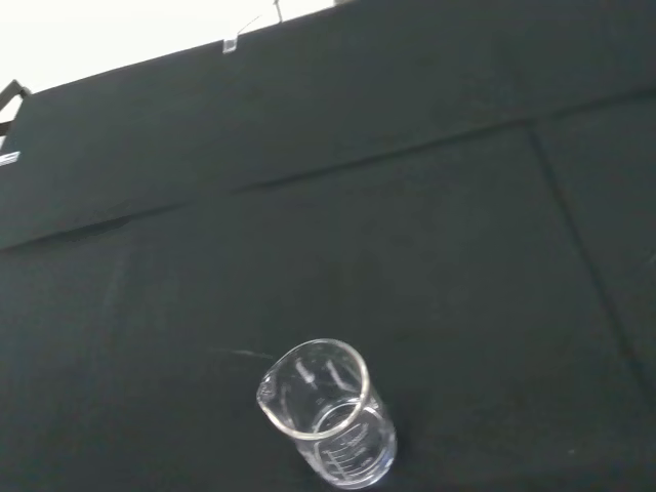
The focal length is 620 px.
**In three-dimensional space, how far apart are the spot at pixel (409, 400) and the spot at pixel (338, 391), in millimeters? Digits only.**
61

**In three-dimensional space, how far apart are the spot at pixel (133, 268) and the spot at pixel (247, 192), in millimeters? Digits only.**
144

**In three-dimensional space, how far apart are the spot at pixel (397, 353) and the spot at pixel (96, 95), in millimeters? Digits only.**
651

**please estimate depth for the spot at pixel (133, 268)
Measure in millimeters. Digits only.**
659

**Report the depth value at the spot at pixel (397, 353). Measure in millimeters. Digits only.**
503

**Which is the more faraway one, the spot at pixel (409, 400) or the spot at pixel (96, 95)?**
spot at pixel (96, 95)

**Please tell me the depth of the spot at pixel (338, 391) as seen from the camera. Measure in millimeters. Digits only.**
447

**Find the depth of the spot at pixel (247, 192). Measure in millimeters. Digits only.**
686

